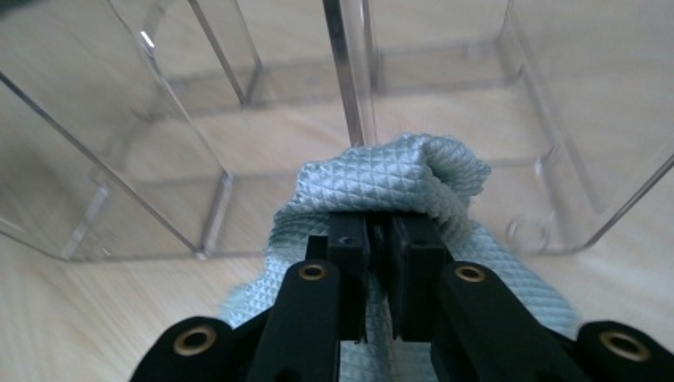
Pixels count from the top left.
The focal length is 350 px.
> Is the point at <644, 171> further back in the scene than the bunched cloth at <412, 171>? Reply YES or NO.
YES.
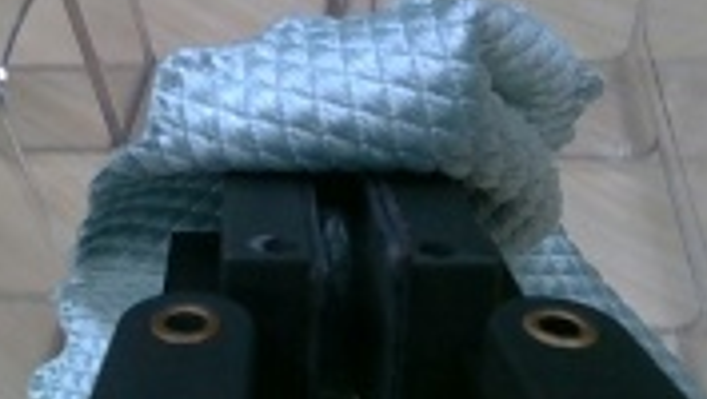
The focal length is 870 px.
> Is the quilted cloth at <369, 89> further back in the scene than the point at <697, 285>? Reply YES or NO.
NO.
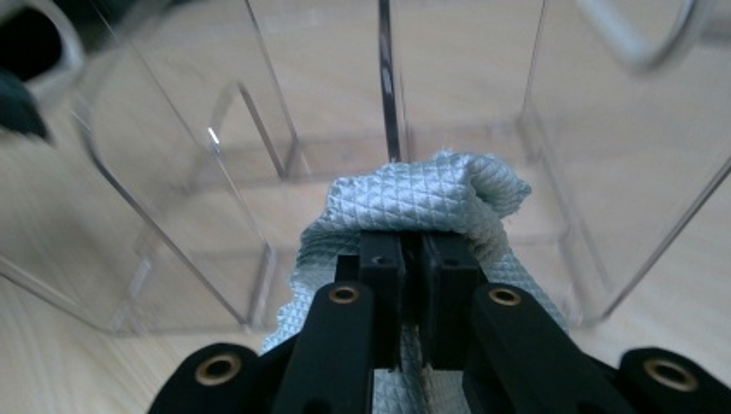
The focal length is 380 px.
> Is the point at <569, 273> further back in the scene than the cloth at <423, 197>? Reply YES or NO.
YES.
